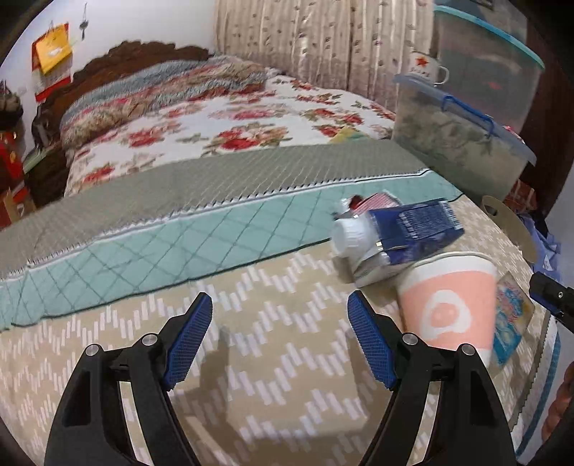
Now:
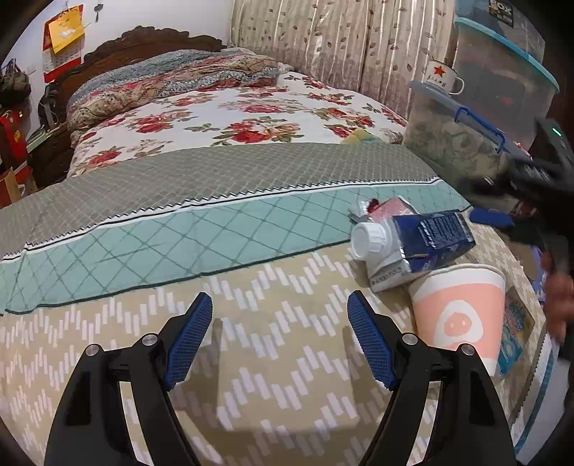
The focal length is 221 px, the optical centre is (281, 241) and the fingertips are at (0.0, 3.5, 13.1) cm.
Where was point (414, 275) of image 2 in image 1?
[395, 267]
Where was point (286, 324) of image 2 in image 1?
[268, 323]
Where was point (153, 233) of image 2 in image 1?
[144, 244]
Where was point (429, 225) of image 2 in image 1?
[410, 216]
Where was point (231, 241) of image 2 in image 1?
[217, 247]
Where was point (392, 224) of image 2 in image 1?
[370, 218]
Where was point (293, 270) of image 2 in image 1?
[276, 271]
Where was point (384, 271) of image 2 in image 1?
[365, 265]
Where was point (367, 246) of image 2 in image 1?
[344, 242]
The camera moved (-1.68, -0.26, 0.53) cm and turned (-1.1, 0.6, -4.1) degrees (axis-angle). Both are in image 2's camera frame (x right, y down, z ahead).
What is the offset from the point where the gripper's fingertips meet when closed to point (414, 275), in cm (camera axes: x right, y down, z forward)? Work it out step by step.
Same point in image 1: (395, 267)
Lens distortion: too large to triangulate
Depth ≈ 13.3 cm
Right of the camera ≈ 9.3 cm
Down from the camera ≈ 2.4 cm
From the fingertips = (right, down, depth) - fingertips = (9.3, 2.4, 13.3) - (0.0, 3.5, 13.1) = (9.3, -1.1, 0.2) cm
Would the fingertips close on that exact spot? no
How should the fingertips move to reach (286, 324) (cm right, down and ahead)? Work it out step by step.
Same point in image 1: (268, 323)
Lens distortion: small
With the camera's turn undone = (268, 323) rotated by (1.1, -0.6, 4.1) degrees = (260, 317)
Parallax in x = 260 - 286 = -26 px
Pixels from centre = 260 - 281 = -21 px
Depth = (focal length · move right - pixels from centre · move ahead) / parallax = (221 · (-1.68) - (-21) · 0.53) / (-26) = (-371.28 - (-11.13)) / (-26) = -360.15 / (-26) = 13.9 cm
Right of the camera ≈ 0.3 cm
Down from the camera ≈ 5.5 cm
From the fingertips = (right, down, depth) - fingertips = (0.3, 5.5, 13.9) - (0.0, 3.5, 13.1) = (0.3, 2.0, 0.8) cm
Would the fingertips close on that exact spot? no
